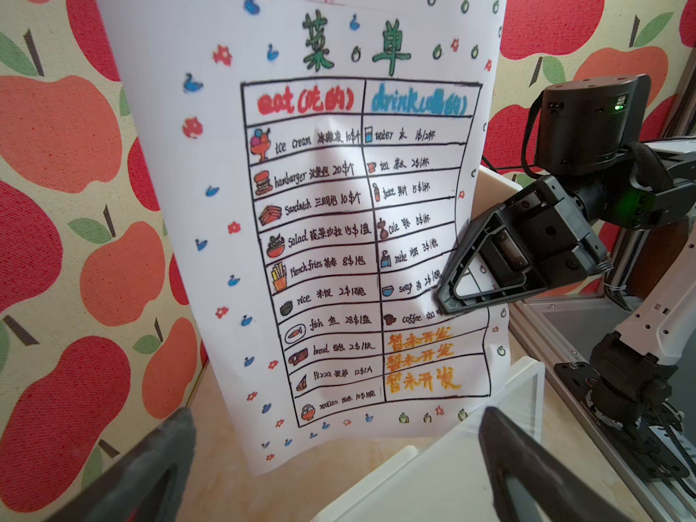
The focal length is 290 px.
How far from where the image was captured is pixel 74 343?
13.80 inches

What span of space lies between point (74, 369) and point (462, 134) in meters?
0.480

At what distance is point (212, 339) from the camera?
0.500 ft

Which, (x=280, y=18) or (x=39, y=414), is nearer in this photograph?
(x=280, y=18)

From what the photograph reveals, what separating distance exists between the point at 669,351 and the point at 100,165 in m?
0.850

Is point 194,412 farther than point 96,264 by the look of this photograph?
Yes

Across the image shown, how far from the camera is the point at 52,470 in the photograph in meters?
0.313

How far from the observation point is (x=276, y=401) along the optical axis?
185 millimetres

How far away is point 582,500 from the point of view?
62 millimetres

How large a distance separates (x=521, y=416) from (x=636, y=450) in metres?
0.397

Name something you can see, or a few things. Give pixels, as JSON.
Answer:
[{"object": "narrow rack", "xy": [446, 479]}]

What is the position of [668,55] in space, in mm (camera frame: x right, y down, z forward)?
(602, -362, 562)

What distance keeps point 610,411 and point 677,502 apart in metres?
0.113

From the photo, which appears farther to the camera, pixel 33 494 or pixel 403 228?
pixel 33 494

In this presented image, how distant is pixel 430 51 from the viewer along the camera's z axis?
0.476ft

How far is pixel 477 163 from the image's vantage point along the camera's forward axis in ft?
0.646

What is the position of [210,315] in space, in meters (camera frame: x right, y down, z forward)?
(-0.071, 0.026, 0.148)

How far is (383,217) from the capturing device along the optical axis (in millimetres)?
171
